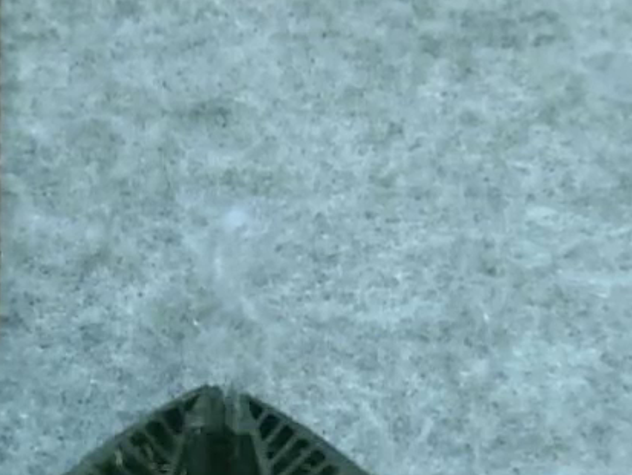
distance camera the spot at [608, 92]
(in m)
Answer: 0.171
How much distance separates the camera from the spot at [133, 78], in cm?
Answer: 16.7
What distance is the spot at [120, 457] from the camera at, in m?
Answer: 0.101
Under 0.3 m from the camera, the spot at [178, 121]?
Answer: Yes
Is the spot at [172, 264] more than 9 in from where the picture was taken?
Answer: No
